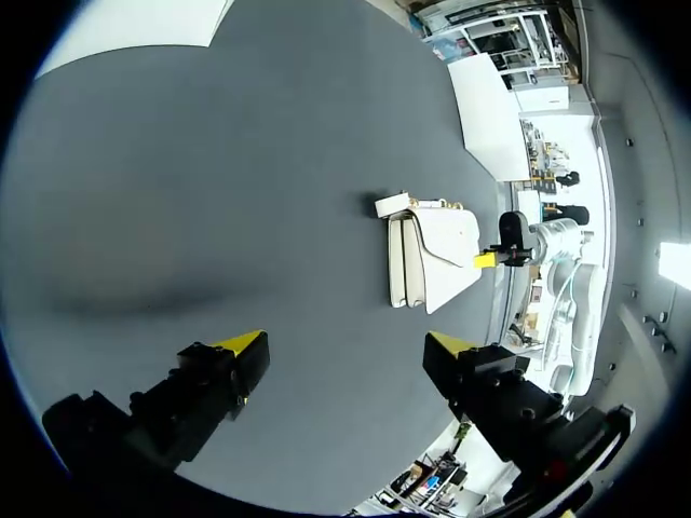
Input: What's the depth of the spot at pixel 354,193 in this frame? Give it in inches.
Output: Approx. 10.5 in
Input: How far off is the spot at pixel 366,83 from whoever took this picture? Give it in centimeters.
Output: Approx. 26.5 cm
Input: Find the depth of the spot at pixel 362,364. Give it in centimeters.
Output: Approx. 29.7 cm
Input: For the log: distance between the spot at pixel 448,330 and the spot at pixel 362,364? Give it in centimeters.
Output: Approx. 28.1 cm
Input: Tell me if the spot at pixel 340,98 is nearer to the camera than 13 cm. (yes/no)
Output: No
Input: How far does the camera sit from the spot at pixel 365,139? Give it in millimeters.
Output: Approx. 271 mm
